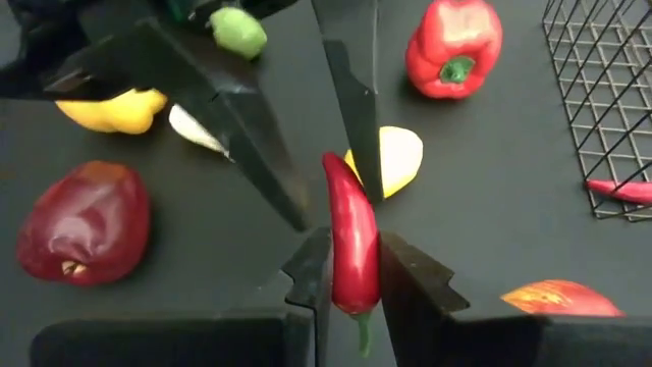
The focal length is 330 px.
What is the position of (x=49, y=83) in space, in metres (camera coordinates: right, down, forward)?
(-0.097, -0.036, 0.114)

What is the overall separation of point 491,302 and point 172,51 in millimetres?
99

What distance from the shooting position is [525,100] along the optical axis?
0.319 m

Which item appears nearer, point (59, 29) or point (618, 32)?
point (59, 29)

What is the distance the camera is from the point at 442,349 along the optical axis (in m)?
0.060

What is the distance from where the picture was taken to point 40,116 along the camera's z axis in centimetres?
31.3

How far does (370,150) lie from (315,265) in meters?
0.041

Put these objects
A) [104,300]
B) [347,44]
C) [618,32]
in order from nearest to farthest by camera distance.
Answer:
[347,44] → [104,300] → [618,32]

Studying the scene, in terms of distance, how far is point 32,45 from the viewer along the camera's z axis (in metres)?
0.098

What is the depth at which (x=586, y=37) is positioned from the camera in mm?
356

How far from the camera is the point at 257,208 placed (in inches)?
10.64

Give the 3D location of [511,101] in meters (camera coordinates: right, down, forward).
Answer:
(0.177, -0.081, 0.318)

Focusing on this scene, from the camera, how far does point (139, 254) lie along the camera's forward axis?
22.7cm

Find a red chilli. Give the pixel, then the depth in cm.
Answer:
(350, 245), 9.8 cm

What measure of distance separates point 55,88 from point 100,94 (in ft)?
0.057

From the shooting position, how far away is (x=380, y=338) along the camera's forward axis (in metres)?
0.227

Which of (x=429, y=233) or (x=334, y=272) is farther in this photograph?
(x=429, y=233)
